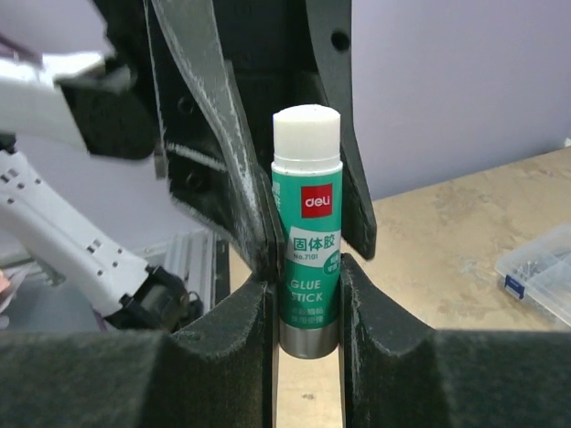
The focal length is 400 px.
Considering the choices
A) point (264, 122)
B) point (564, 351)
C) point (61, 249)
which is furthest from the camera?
point (61, 249)

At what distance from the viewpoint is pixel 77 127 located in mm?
288

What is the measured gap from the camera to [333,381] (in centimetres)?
47.8

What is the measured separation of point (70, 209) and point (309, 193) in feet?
1.366

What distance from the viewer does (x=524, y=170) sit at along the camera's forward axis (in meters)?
0.710

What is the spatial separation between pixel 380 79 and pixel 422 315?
15.53 inches

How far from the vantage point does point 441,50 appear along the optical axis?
0.650m

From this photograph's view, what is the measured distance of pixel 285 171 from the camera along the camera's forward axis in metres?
0.106

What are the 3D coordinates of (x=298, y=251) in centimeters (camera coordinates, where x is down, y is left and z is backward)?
(1.1, -0.4, -11.2)

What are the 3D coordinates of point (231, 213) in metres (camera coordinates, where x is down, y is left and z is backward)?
(0.000, 0.017, -0.133)

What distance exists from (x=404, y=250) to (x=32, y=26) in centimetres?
62.5

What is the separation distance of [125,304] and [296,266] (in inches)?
15.58

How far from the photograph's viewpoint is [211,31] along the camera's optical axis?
0.432 feet

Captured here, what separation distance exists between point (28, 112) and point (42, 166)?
1.466 feet

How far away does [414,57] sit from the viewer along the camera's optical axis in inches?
25.68

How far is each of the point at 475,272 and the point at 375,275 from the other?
14.3 cm

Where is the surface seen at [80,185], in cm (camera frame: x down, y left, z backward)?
(-5.0, 35.7, -71.8)

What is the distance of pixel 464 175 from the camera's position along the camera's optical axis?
79.5 cm

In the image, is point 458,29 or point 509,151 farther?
point 509,151

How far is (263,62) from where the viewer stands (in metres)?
0.161

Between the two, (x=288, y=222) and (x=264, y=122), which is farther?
(x=264, y=122)

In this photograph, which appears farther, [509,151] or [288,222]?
[509,151]

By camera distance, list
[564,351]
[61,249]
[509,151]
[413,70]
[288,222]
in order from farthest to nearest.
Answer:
[509,151]
[413,70]
[61,249]
[288,222]
[564,351]
